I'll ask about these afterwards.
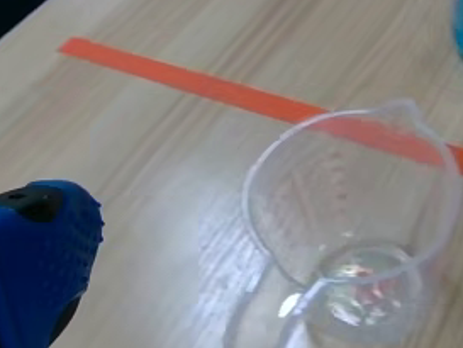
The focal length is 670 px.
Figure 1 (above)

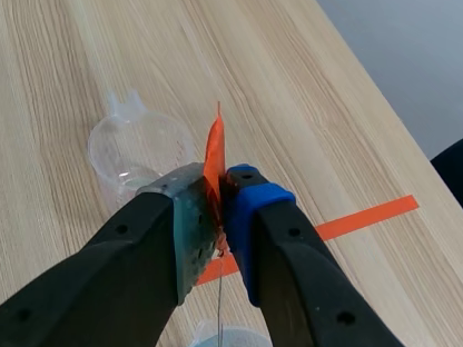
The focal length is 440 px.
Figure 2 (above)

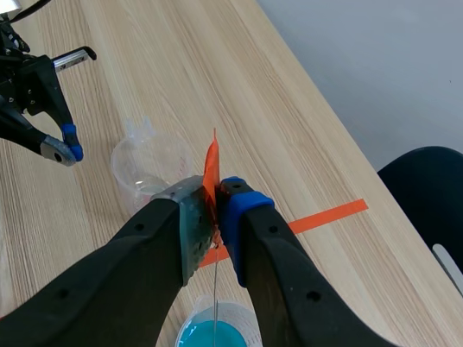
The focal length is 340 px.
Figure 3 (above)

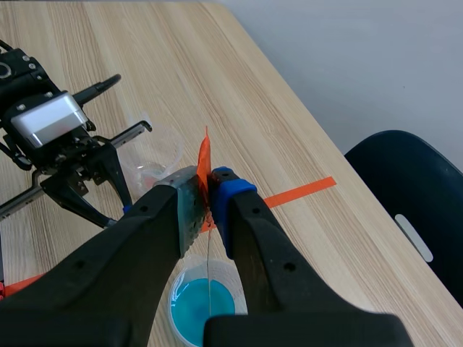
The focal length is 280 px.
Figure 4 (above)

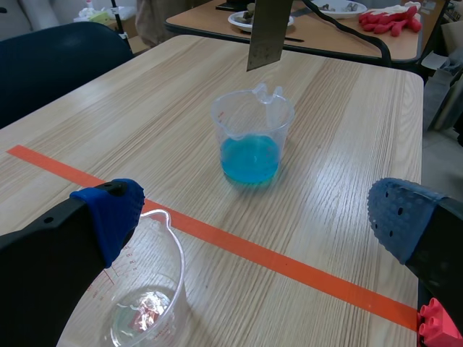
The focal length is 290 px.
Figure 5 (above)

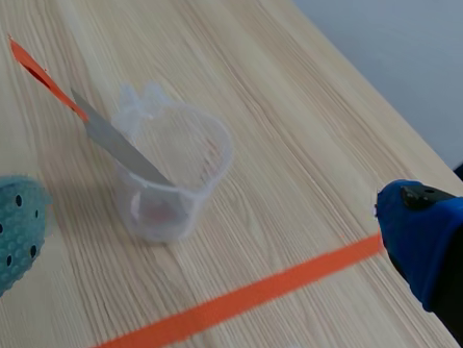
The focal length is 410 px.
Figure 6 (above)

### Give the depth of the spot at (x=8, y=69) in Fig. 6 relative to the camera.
~429mm

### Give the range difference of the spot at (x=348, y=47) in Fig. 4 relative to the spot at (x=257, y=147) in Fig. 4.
~330mm

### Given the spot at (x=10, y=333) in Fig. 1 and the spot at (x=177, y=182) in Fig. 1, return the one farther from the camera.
The spot at (x=177, y=182) in Fig. 1

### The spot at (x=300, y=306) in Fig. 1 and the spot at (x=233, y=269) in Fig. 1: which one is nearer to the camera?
The spot at (x=300, y=306) in Fig. 1

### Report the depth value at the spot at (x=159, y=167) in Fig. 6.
~395mm

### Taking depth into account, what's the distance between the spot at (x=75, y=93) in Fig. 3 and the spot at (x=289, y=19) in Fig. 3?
~609mm

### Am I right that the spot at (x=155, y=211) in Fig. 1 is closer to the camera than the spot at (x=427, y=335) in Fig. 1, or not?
No

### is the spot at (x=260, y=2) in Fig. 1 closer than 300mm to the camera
No

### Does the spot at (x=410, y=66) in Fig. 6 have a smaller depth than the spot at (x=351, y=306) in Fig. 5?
No

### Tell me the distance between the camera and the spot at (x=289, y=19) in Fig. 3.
~902mm

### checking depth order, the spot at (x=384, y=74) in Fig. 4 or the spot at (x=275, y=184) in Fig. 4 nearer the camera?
The spot at (x=275, y=184) in Fig. 4

